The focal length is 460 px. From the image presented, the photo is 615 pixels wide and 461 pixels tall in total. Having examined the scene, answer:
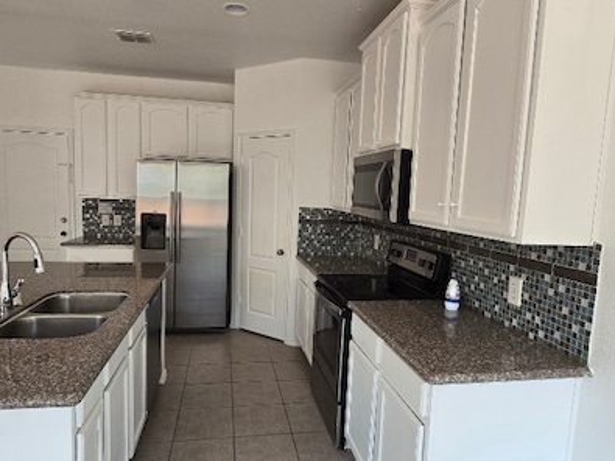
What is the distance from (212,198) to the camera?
13.7ft

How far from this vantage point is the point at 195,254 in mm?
4242

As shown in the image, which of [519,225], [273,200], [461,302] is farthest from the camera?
[273,200]

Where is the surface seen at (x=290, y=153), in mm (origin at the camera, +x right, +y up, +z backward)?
(-155, 683, -4041)

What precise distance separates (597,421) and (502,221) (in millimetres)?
722

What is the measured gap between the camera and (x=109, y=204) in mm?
4722

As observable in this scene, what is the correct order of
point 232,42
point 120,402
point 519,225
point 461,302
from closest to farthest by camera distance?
point 519,225
point 120,402
point 461,302
point 232,42

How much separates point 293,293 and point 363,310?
6.64 feet

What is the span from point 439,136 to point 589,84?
1.93 ft

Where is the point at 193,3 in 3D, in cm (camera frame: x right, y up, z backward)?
(-71, 141, -282)

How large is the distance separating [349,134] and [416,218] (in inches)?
58.5

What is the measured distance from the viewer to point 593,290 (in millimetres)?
1547

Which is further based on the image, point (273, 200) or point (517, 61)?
point (273, 200)

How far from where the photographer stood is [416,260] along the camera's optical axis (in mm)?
2565

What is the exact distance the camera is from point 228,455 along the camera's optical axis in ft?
7.82

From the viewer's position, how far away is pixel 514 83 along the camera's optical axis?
58.9 inches

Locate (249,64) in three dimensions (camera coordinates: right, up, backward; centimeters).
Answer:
(-52, 149, -409)

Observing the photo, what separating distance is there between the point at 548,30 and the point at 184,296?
366cm

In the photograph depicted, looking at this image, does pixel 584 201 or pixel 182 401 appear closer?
pixel 584 201

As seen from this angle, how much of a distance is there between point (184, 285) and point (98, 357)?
284cm

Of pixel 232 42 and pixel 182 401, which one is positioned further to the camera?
pixel 232 42

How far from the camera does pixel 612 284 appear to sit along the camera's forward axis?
1.48 meters

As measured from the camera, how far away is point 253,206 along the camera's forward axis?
427cm
